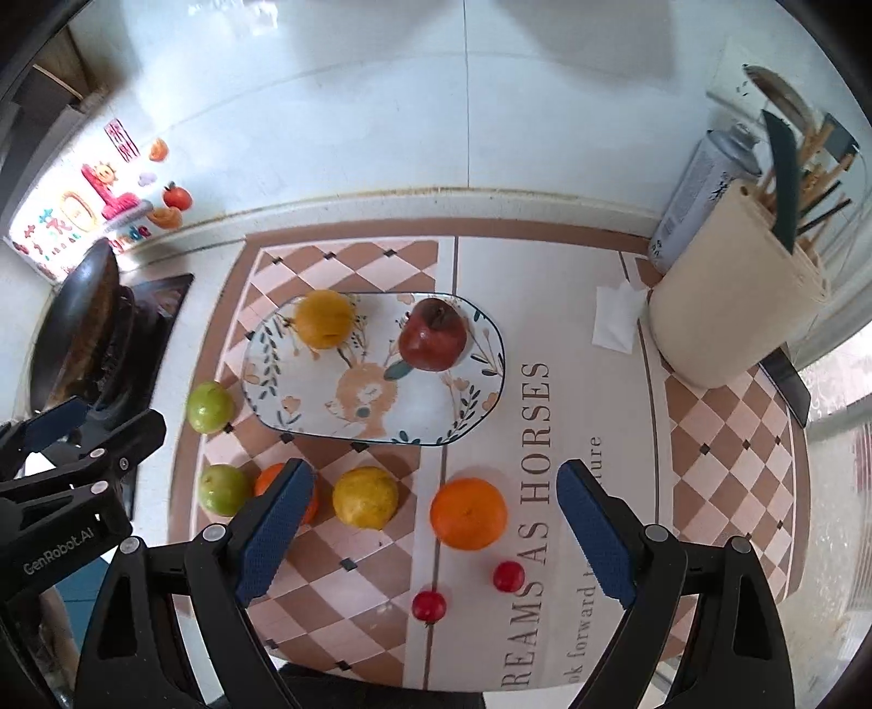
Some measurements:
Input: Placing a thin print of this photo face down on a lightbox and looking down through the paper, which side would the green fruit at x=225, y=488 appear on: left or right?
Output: right
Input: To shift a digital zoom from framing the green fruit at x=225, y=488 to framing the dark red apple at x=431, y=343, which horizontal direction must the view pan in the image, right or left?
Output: right
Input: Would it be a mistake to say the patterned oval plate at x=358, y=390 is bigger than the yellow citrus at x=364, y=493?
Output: no
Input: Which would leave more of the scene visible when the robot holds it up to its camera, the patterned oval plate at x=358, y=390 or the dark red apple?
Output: the dark red apple
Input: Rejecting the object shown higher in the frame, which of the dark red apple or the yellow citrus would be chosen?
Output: the yellow citrus
